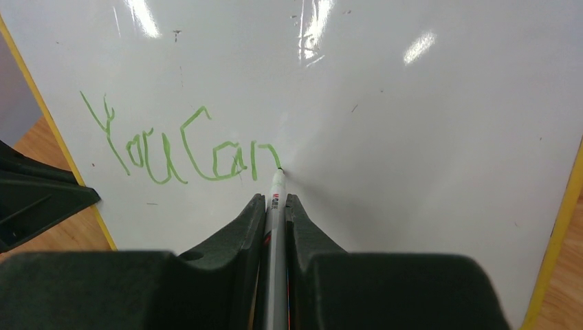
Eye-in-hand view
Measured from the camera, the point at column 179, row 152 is 8.3 in away.
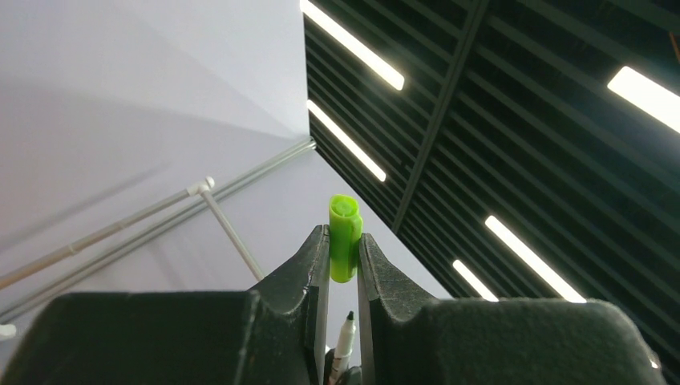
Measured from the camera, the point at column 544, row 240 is 89.1 in away.
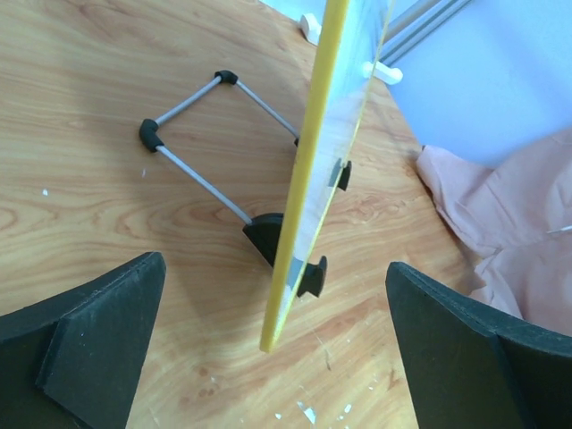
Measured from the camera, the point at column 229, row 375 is 8.7 in away.
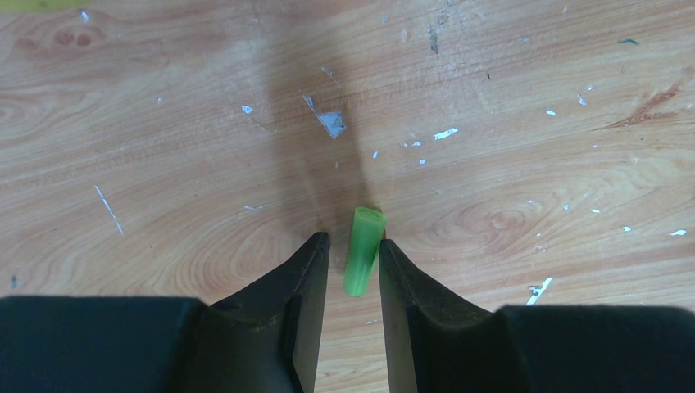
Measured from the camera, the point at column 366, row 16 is 4.2 in away.
